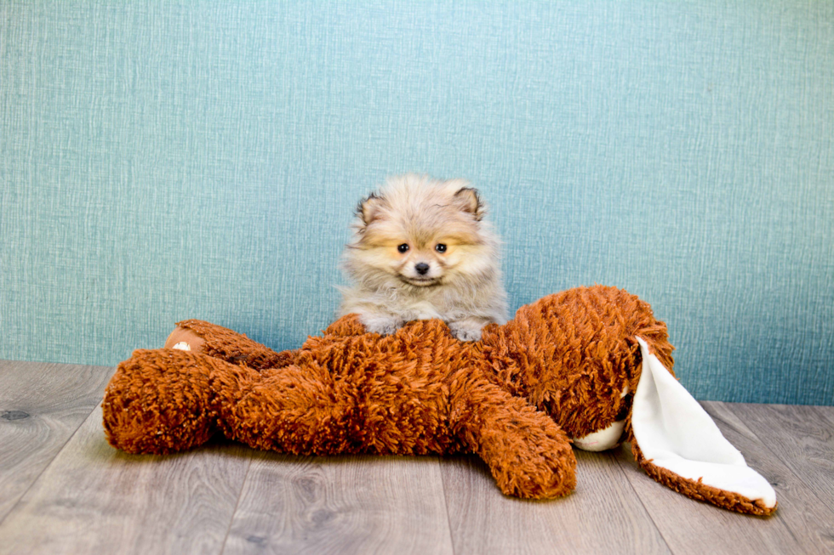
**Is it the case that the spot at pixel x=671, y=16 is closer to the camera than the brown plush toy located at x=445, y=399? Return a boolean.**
False

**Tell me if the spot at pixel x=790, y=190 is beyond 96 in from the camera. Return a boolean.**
False

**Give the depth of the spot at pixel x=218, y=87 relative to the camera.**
Close to 100.3 cm.

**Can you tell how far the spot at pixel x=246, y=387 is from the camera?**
Around 80.1 cm.

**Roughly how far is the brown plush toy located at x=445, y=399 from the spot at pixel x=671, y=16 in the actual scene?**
I'd say 51.6 cm.

